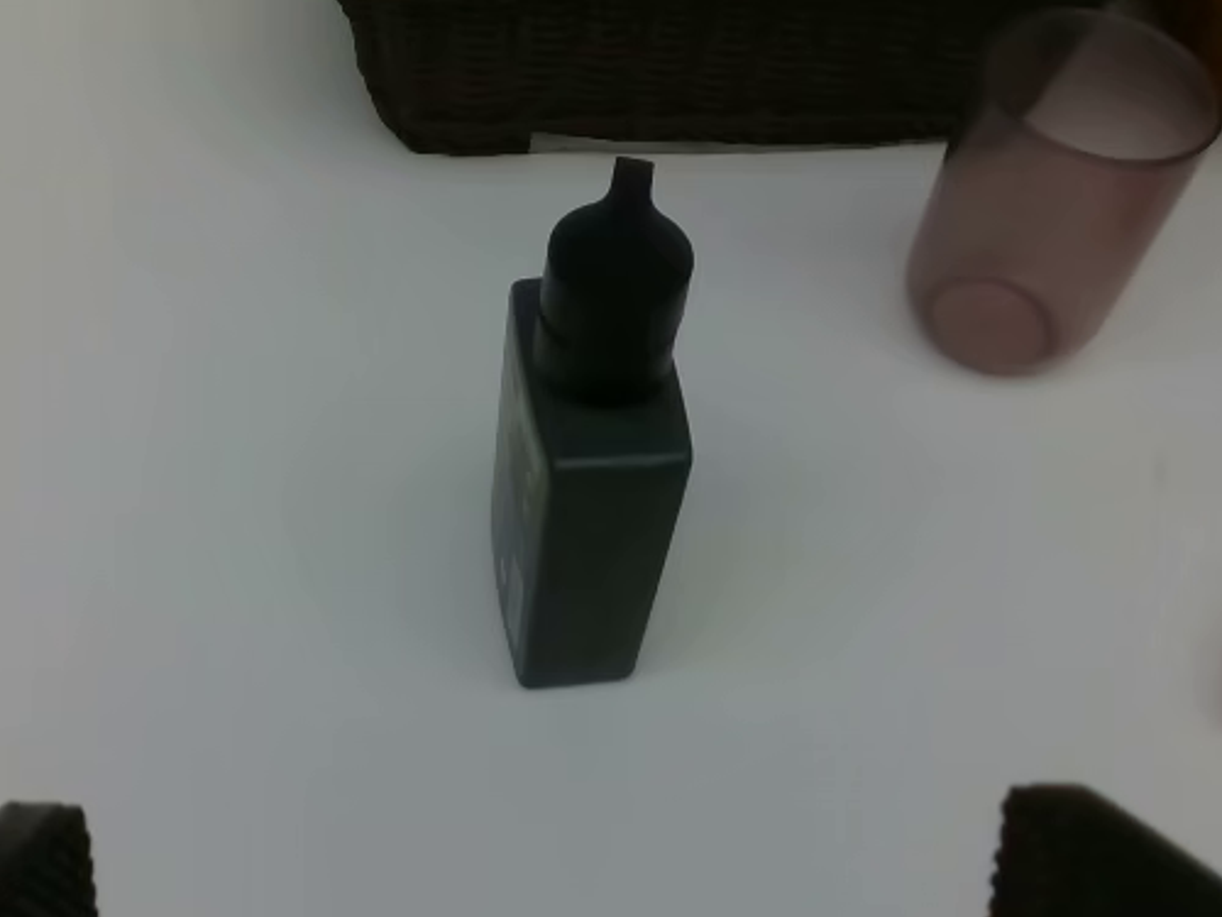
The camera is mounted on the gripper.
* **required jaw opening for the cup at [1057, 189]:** 6.5 cm
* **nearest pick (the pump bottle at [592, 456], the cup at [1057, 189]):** The pump bottle
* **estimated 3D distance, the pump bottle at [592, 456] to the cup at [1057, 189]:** 18.6 cm
